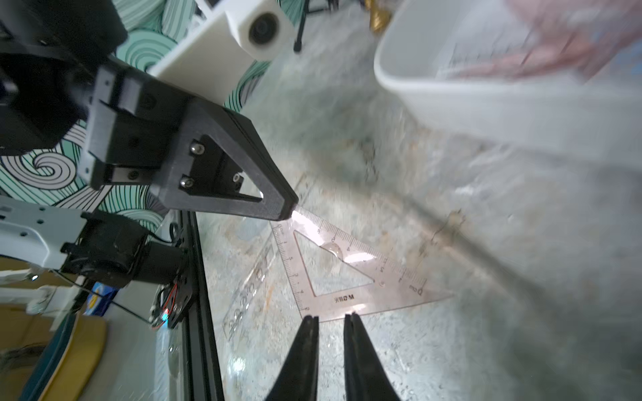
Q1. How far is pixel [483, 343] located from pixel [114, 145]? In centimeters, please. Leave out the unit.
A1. 22.1

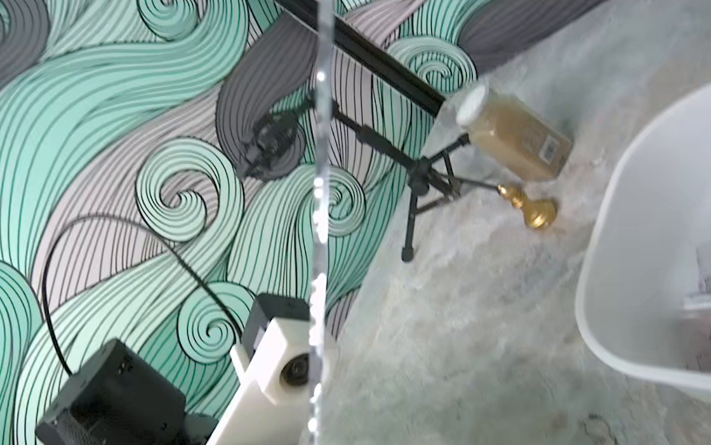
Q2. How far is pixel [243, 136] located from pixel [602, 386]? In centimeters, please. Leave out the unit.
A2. 62.3

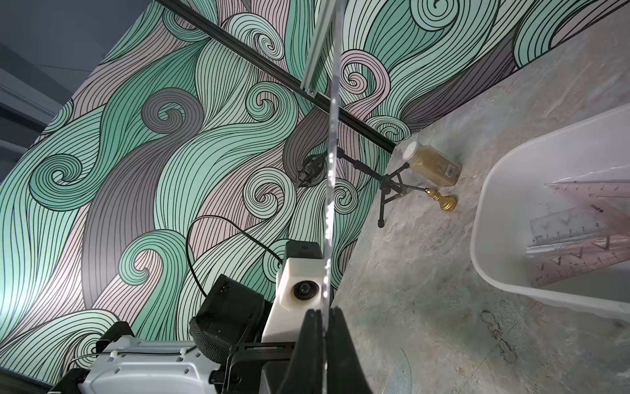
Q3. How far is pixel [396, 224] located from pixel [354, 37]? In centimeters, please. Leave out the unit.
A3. 45.3

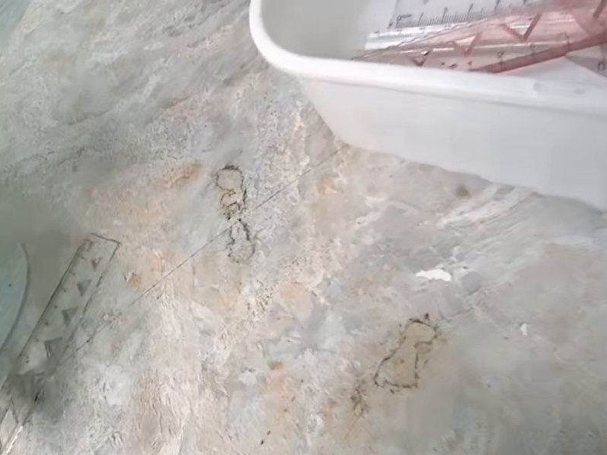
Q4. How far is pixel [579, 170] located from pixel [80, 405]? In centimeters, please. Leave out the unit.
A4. 20.6

